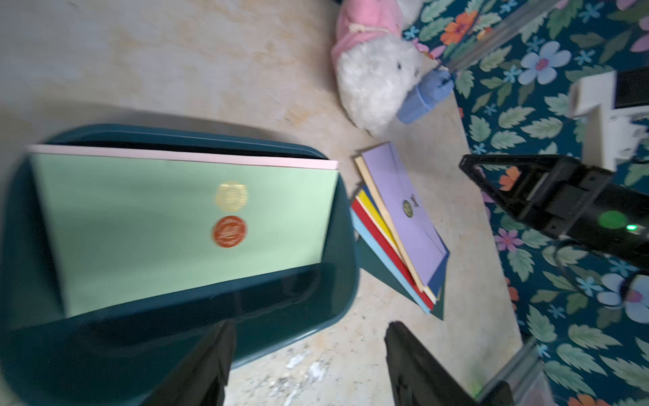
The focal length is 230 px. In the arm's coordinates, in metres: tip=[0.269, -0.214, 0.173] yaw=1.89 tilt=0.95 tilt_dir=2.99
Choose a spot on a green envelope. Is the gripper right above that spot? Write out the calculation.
Green envelope: pixel (131, 213)
Going straight down, the gripper lands at: (230, 309)
Gap right in the image ≈ -0.084 m
Gap up in the image ≈ 0.062 m
Image right, in the arm's axes = (cos(yaw), sin(yaw)) = (cos(1.89), sin(1.89)) = (-0.314, 0.949)
Image up, in the arm's axes = (-sin(yaw), cos(yaw)) = (-0.949, -0.314)
Move = gap right · image right + gap up · image up = -0.084 · (-0.314, 0.949) + 0.062 · (-0.949, -0.314) = (-0.032, -0.099) m
Goal = tip + move = (0.269, -0.214) + (-0.032, -0.099) = (0.237, -0.313) m
Distance to move = √((-0.032)² + (-0.099)²) = 0.104 m
Lined up (within 0.02 m)? 0.104 ≥ 0.02, so no
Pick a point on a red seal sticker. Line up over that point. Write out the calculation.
Red seal sticker: pixel (228, 231)
Going straight down, the gripper lands at: (230, 309)
Gap right in the image ≈ -0.018 m
Gap up in the image ≈ 0.061 m
Image right, in the arm's axes = (cos(yaw), sin(yaw)) = (cos(1.89), sin(1.89)) = (-0.314, 0.949)
Image up, in the arm's axes = (-sin(yaw), cos(yaw)) = (-0.949, -0.314)
Move = gap right · image right + gap up · image up = -0.018 · (-0.314, 0.949) + 0.061 · (-0.949, -0.314) = (-0.052, -0.036) m
Goal = tip + move = (0.269, -0.214) + (-0.052, -0.036) = (0.217, -0.250) m
Distance to move = √((-0.052)² + (-0.036)²) = 0.063 m
Lined up to begin with (within 0.02 m)? 0.063 ≥ 0.02, so no
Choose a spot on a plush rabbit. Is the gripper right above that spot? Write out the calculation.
Plush rabbit: pixel (377, 61)
Going straight down, the gripper lands at: (230, 309)
Gap right in the image ≈ 0.130 m
Gap up in the image ≈ 0.278 m
Image right, in the arm's axes = (cos(yaw), sin(yaw)) = (cos(1.89), sin(1.89)) = (-0.314, 0.949)
Image up, in the arm's axes = (-sin(yaw), cos(yaw)) = (-0.949, -0.314)
Move = gap right · image right + gap up · image up = 0.130 · (-0.314, 0.949) + 0.278 · (-0.949, -0.314) = (-0.305, 0.036) m
Goal = tip + move = (0.269, -0.214) + (-0.305, 0.036) = (-0.036, -0.178) m
Distance to move = √((-0.305)² + 0.036²) = 0.307 m
Lined up (within 0.02 m)? 0.307 ≥ 0.02, so no
